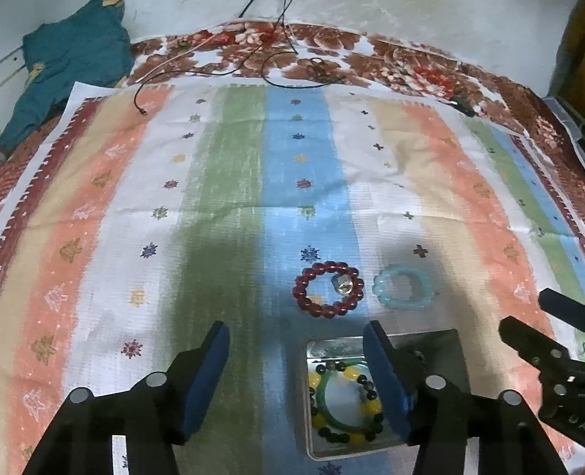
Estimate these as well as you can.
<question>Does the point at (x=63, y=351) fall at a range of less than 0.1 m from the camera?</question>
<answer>No.</answer>
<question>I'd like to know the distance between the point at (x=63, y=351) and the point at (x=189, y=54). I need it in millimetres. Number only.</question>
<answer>786</answer>
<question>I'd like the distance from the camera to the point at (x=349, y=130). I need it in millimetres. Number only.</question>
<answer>482</answer>
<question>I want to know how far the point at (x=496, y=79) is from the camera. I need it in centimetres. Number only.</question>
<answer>74.3</answer>
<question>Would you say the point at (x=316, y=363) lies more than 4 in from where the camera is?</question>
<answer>Yes.</answer>
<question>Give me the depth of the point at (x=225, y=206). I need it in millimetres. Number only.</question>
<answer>349</answer>
